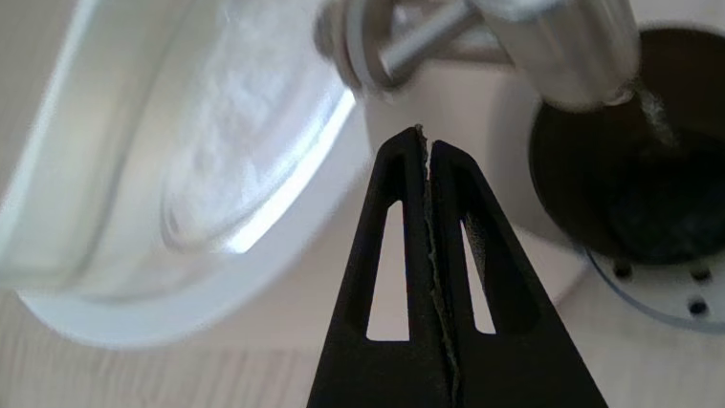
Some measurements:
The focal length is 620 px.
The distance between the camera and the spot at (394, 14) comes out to fifteen centimetres.
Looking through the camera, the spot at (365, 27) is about fourteen centimetres away.
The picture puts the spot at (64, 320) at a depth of twenty centimetres.
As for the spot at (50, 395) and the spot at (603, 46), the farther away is the spot at (50, 395).
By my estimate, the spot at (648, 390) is thirty-two centimetres from the camera.
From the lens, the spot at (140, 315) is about eighteen centimetres away.
